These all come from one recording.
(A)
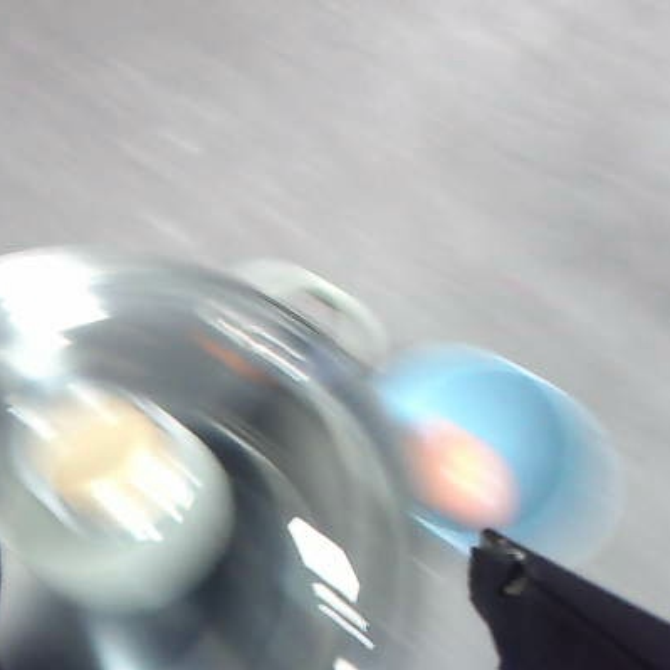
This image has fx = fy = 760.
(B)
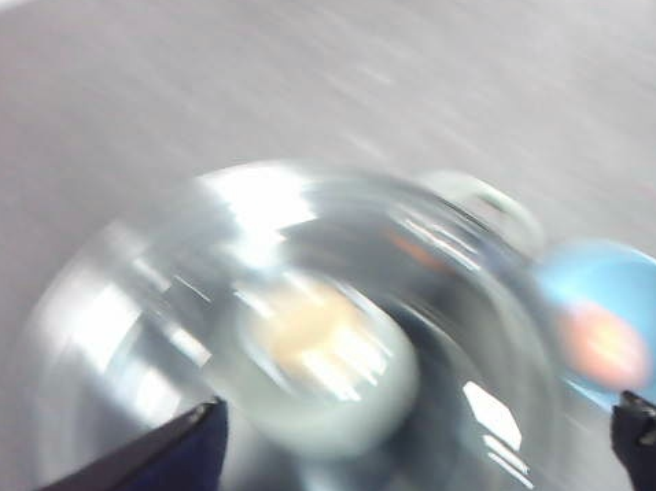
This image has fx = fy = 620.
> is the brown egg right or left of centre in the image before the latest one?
Right.
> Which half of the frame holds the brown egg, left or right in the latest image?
Right.
